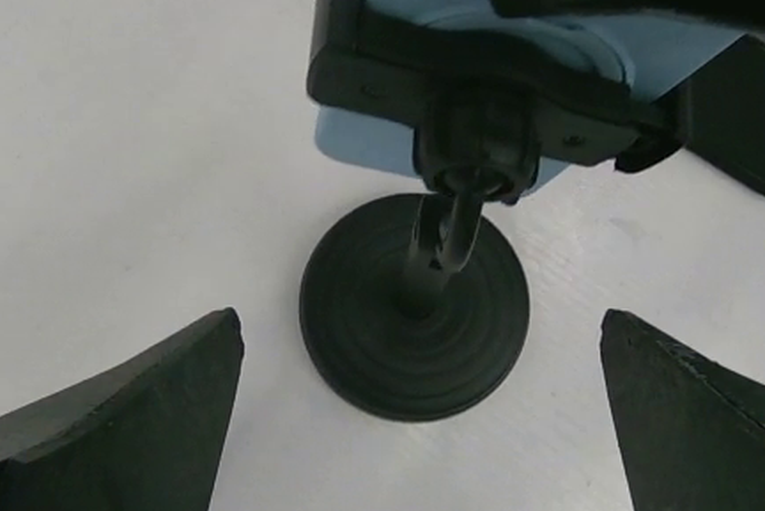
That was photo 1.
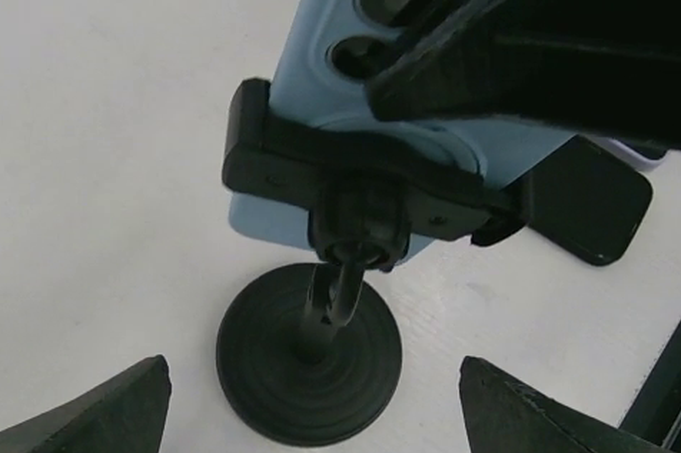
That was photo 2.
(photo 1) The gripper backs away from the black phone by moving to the left.
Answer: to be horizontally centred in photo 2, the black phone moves left.
